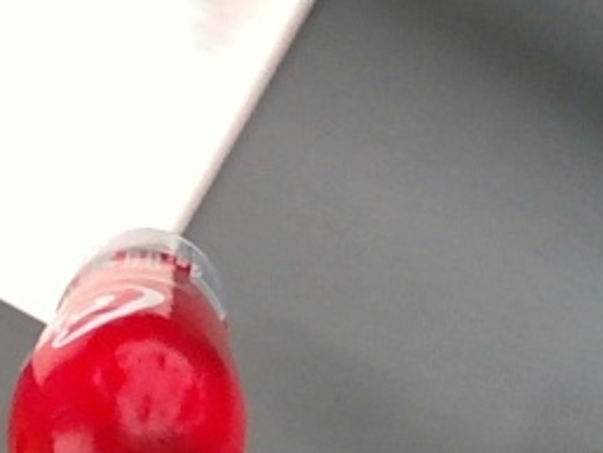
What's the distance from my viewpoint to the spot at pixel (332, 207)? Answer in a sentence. The distance from the camera to the spot at pixel (332, 207) is 53.6 cm.
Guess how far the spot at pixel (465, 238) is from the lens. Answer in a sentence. The scene depth at the spot at pixel (465, 238) is 55.1 cm.
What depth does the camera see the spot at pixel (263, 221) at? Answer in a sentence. Measured from the camera, the spot at pixel (263, 221) is 53.1 cm away.
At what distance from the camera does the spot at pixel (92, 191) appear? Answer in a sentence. From where the picture was taken, the spot at pixel (92, 191) is about 51.1 cm away.
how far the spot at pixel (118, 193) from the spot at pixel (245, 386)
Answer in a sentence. The straight-line distance between the spot at pixel (118, 193) and the spot at pixel (245, 386) is 13.9 cm.
